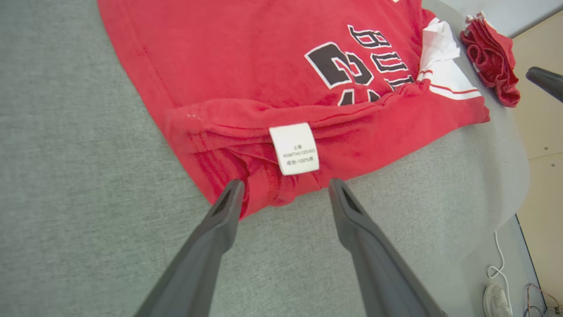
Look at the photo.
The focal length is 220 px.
How wide should I open the fingers to get around the small white rectangular care label at <294, 148>? Around 2.5 cm.
what is distance of the small white rectangular care label at <294, 148> to the camera Around 12.6 cm.
